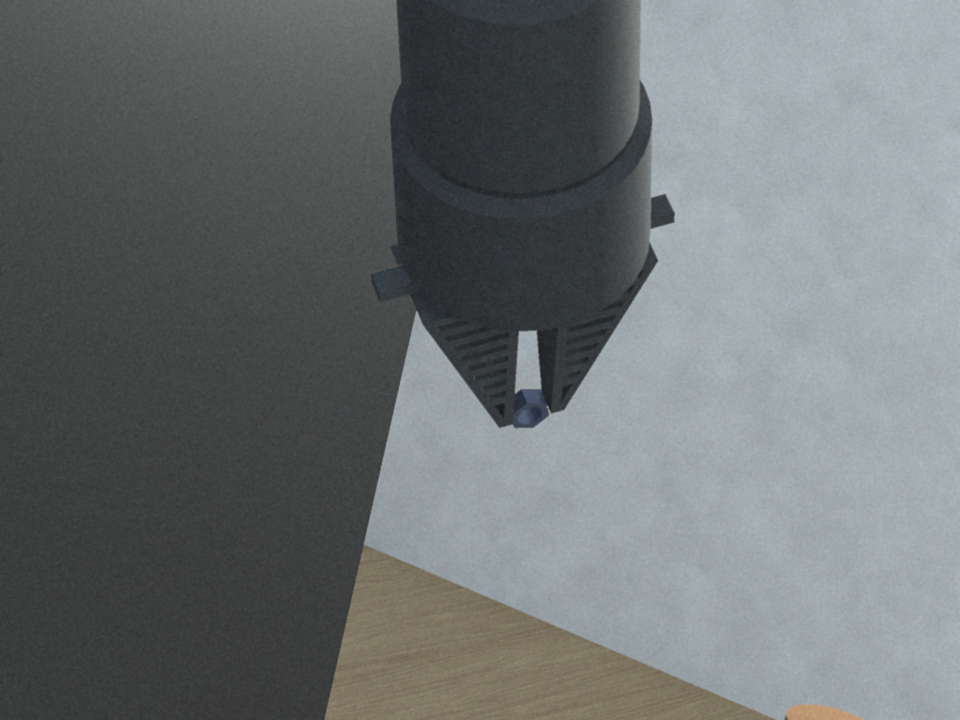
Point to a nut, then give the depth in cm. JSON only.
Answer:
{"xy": [529, 408], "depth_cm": 130.7}

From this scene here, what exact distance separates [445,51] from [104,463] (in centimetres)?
41.4

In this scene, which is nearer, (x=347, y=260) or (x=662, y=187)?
(x=347, y=260)

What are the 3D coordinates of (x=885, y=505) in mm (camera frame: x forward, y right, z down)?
(3708, 393, 141)

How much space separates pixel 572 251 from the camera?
1178 millimetres

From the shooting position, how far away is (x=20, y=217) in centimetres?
140.3

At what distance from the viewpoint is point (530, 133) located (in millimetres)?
1137

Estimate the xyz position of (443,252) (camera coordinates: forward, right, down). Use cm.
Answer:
(118.7, -1.1, -3.3)

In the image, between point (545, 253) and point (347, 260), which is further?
point (347, 260)

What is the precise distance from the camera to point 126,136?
143.1 cm

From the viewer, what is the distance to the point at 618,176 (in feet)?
3.836

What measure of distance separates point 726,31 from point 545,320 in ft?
8.363

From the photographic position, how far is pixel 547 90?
3.687 ft

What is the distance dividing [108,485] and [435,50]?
1.376 ft

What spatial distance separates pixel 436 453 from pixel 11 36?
2.606 m

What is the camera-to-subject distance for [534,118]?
113.2 cm

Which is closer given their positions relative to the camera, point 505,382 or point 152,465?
point 505,382

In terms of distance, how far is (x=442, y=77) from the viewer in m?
1.130
